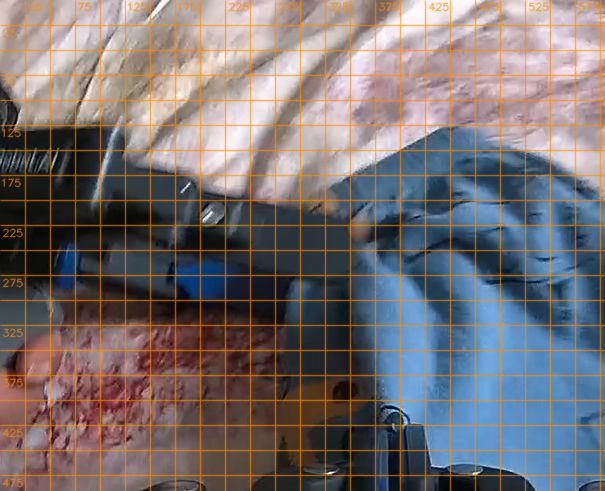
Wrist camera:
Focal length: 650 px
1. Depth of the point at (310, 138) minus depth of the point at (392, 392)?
13 cm
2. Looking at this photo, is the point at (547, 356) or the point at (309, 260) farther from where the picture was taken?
the point at (547, 356)
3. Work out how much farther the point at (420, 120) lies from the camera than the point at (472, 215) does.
9 cm
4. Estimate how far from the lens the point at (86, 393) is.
27 cm
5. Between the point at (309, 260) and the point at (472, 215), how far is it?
8 cm
